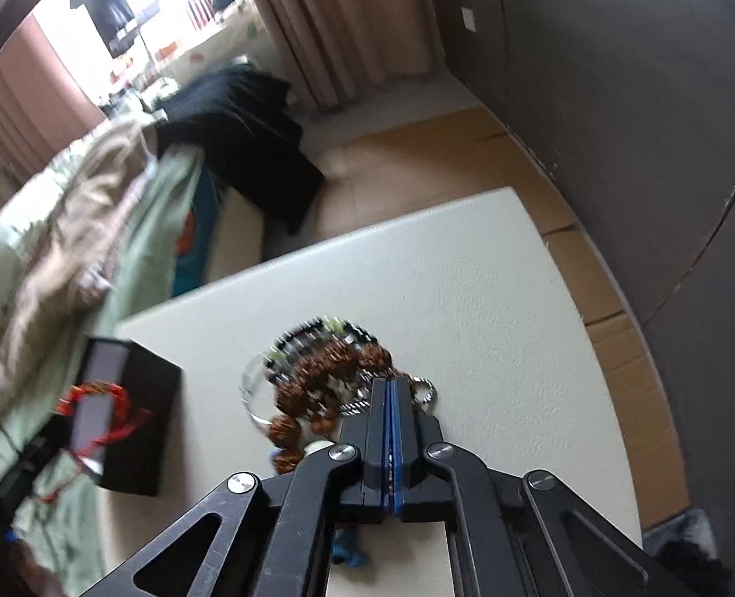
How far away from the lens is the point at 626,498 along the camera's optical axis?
9.7 centimetres

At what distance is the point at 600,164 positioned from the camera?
1.621 feet

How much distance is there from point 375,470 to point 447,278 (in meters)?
0.14

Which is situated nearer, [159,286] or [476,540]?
[476,540]

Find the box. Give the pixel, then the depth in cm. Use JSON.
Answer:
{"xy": [136, 417], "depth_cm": 18.6}

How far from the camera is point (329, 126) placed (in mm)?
1270

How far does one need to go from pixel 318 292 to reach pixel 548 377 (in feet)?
0.52

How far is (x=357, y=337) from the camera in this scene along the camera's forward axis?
192mm

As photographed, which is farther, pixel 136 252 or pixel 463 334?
pixel 136 252

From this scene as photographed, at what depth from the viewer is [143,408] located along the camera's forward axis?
0.637 feet

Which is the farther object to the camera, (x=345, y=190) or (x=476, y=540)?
(x=345, y=190)

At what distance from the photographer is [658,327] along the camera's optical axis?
43.1cm

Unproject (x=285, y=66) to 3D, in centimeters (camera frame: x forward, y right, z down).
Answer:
(109.7, -36.5, -99.1)

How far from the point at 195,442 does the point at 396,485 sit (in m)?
0.19

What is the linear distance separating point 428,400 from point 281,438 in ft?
0.26

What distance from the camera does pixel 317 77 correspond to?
1.16 metres

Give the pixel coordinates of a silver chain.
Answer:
(424, 391)

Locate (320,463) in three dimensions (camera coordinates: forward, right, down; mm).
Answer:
(75, -13, 42)

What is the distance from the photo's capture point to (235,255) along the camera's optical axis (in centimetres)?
67.8
